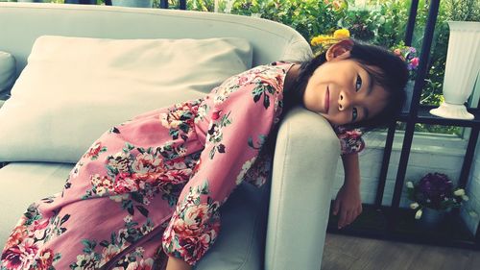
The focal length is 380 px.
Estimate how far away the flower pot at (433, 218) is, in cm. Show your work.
Edges: (417, 219), (444, 219)
Physical span ≈ 12.4 cm
Apparent span = 444 − 417 = 27 px
Depth = focal length × physical span ÷ apparent span = 380 × 12.4 ÷ 27 = 174.5 cm
